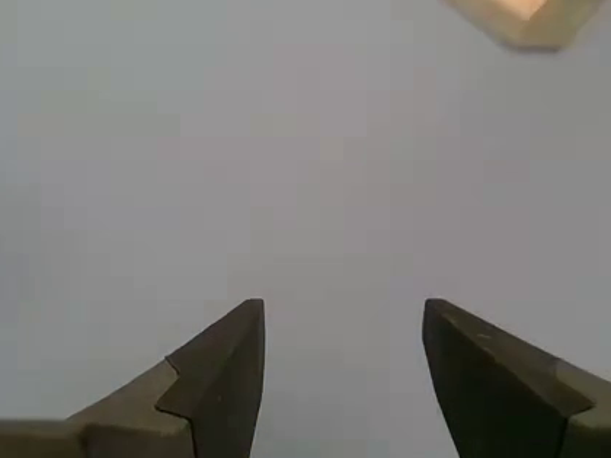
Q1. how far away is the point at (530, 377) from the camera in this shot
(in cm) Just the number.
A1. 6.7

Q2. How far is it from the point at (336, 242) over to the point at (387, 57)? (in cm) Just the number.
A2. 11.6

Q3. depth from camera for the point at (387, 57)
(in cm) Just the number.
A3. 26.0

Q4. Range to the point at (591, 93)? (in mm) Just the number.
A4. 273

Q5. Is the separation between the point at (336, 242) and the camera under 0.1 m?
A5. No

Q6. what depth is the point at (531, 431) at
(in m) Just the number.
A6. 0.064

